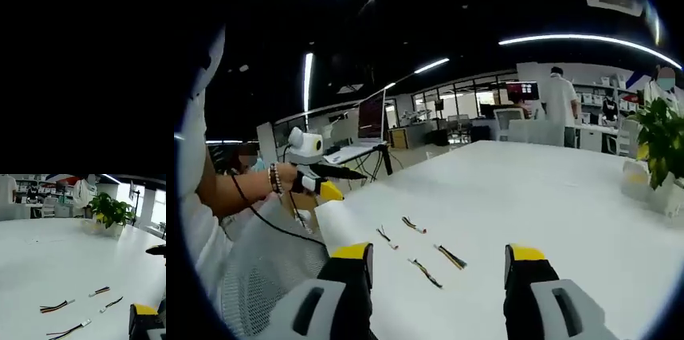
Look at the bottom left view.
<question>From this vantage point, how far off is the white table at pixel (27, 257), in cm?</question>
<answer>About 40.5 centimetres.</answer>
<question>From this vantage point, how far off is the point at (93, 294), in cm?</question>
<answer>About 30.6 centimetres.</answer>
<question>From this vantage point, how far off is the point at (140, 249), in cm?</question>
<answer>About 75.3 centimetres.</answer>
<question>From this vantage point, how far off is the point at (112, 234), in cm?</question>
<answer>About 86.1 centimetres.</answer>
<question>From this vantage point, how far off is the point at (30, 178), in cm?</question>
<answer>About 418.9 centimetres.</answer>
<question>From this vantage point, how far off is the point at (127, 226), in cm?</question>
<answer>About 159.3 centimetres.</answer>
